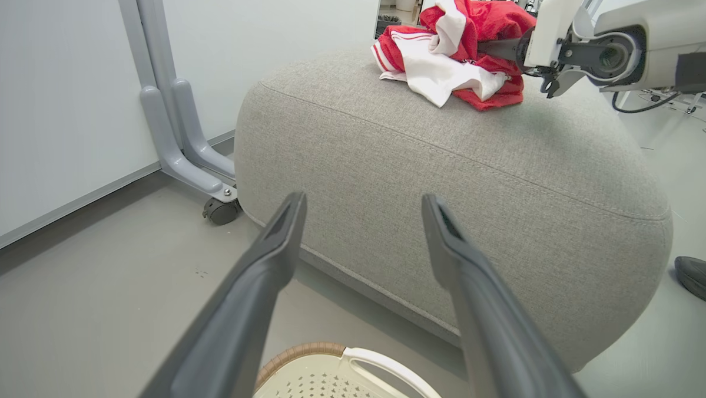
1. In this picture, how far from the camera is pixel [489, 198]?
27.9 cm
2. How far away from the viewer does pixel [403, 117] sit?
31.8 cm
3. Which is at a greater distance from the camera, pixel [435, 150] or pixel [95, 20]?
Pixel [95, 20]
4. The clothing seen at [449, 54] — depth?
33.2 cm
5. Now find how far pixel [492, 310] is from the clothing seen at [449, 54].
34.0 cm
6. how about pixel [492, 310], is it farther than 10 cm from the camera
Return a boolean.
False
